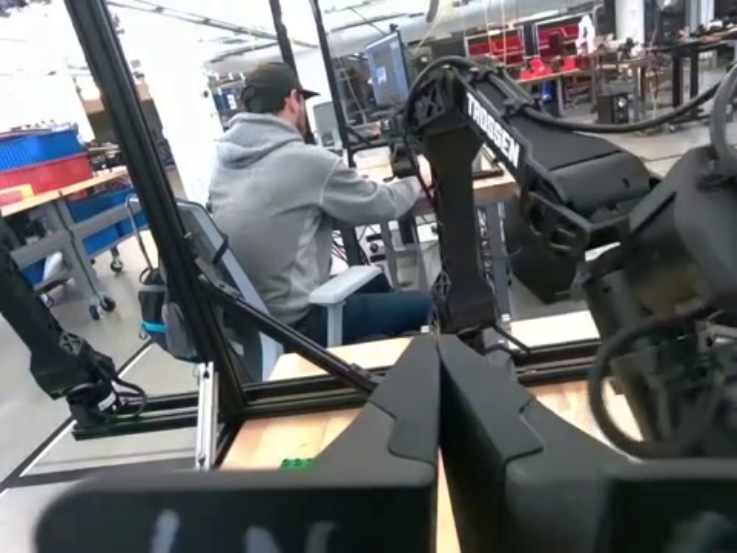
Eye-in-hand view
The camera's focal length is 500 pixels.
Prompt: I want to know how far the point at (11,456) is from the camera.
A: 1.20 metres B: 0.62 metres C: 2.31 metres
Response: C: 2.31 metres

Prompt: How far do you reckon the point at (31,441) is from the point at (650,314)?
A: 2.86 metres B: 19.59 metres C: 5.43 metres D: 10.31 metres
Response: A: 2.86 metres

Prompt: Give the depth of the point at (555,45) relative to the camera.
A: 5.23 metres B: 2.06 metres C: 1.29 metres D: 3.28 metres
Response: A: 5.23 metres

